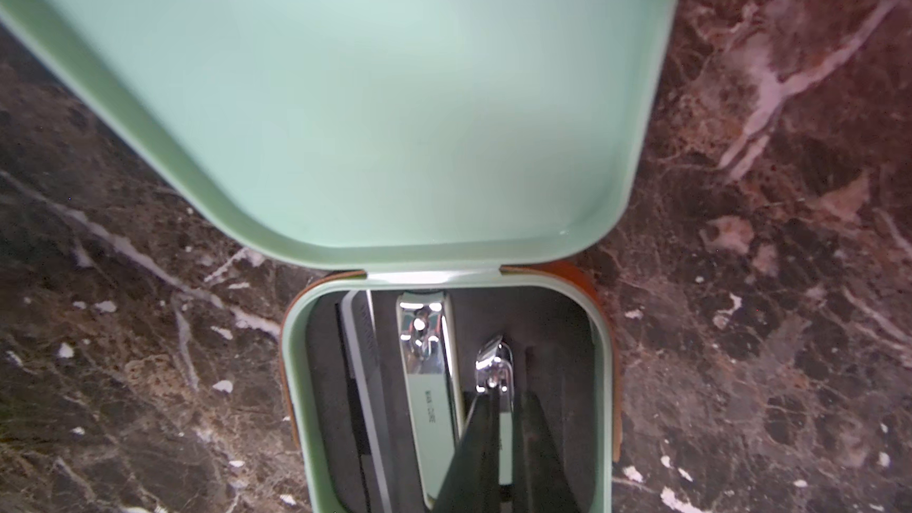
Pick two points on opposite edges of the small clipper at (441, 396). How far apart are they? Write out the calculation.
Real span ≈ 1.9 cm
Edges: (408, 401), (461, 394)
Span in the image = √((461 − 408)² + (401 − 394)²) = 53 px
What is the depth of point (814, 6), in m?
0.10
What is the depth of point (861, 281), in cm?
11.7
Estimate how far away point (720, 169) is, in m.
0.11
